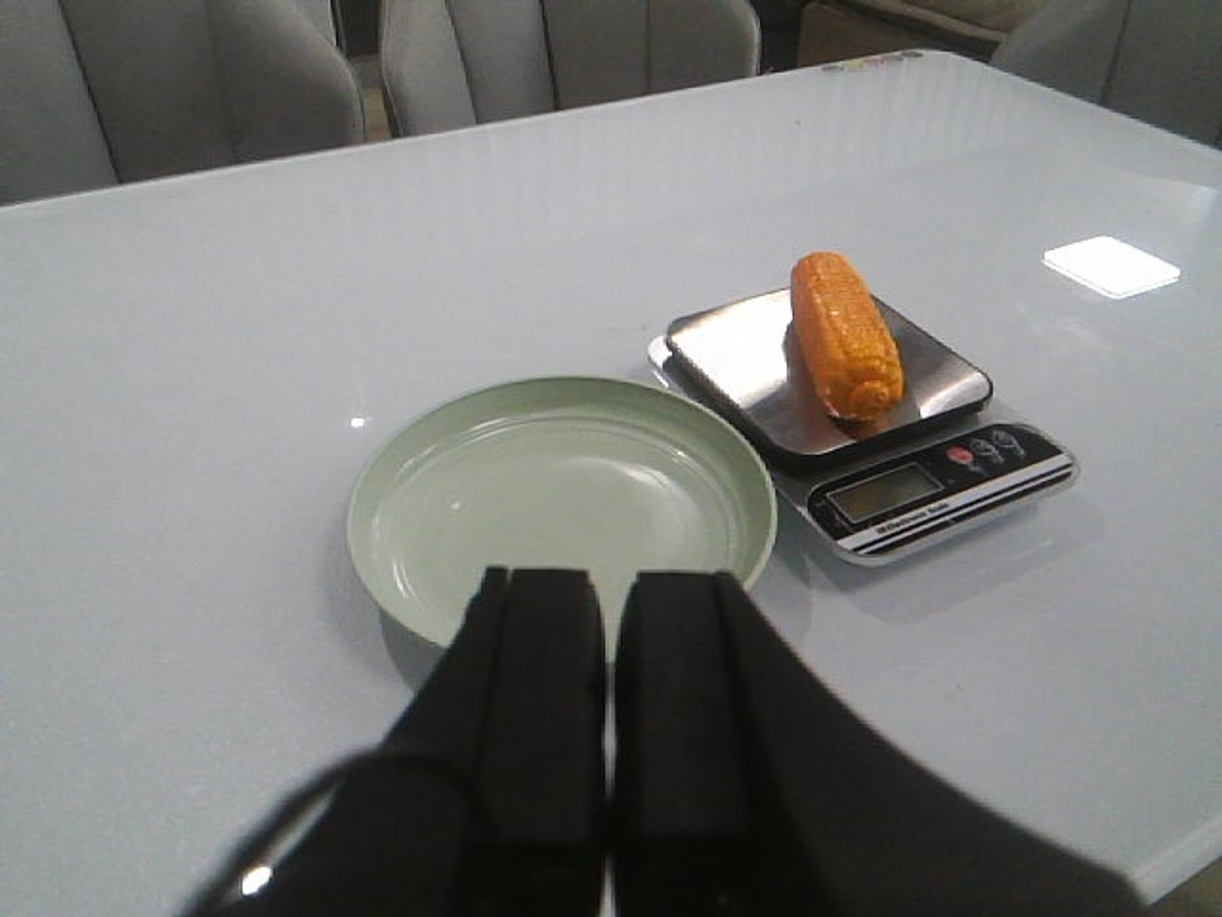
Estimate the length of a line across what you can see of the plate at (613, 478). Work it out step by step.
Real span ~ 19.4 cm
Edges: (351, 500), (774, 528)
Span in pixels = sqrt((774 - 351)**2 + (528 - 500)**2) = 424 px
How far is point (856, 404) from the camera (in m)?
0.449
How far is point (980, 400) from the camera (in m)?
0.487
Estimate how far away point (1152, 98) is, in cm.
99.6
